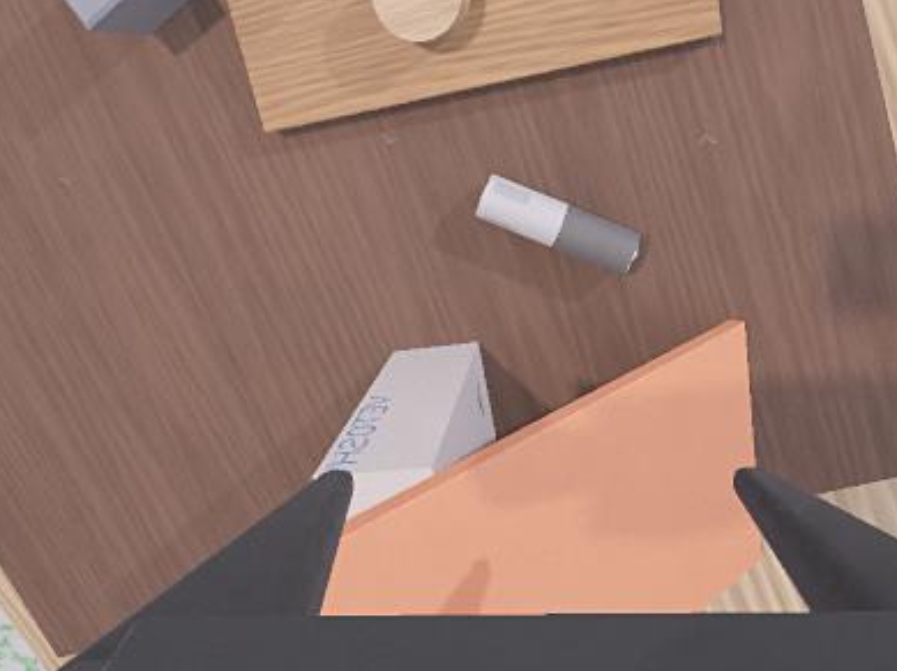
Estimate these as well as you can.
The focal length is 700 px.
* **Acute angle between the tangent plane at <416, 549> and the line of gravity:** 46°
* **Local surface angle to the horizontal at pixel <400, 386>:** 90°
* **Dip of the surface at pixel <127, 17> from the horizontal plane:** 90°
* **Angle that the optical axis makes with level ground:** 66°
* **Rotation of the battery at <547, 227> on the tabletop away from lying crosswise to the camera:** 20°
